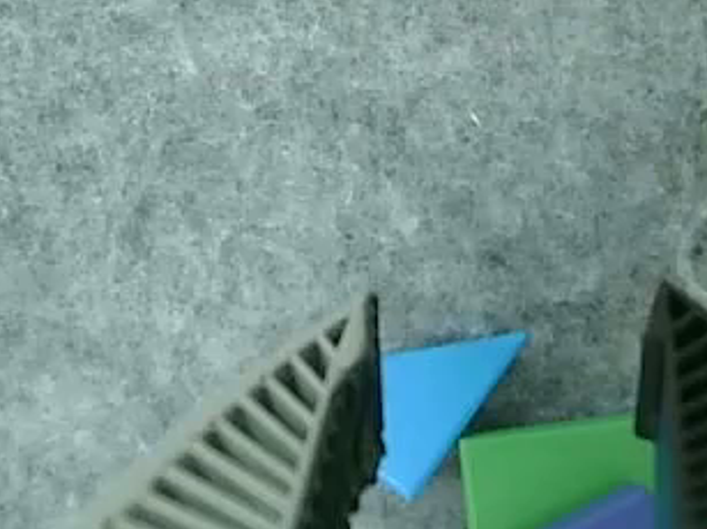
d_depth(the surface at <107, 251>, the surface at <229, 507>):
8.9 centimeters.
range the surface at <107, 251> to the surface at <641, 180>:
9.3 centimeters.
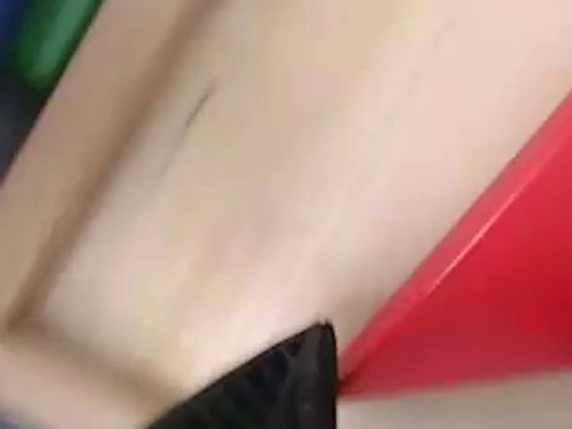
range the surface at <472, 161> to the surface at <174, 115>:
5.3 centimeters.
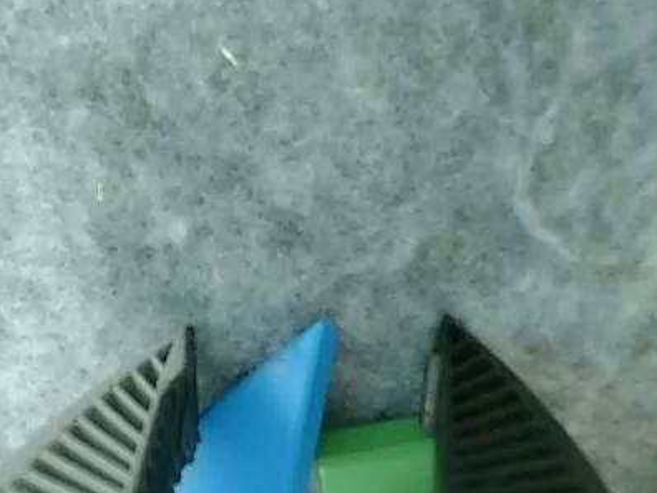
range the surface at <339, 483> to the surface at <52, 75>:
7.2 centimeters.
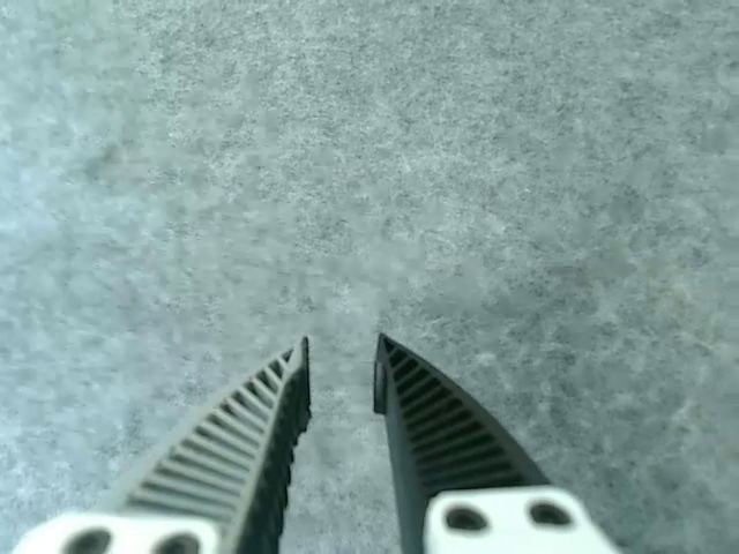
range the surface at <134, 197> to the surface at <9, 447>:
11.0 centimeters.
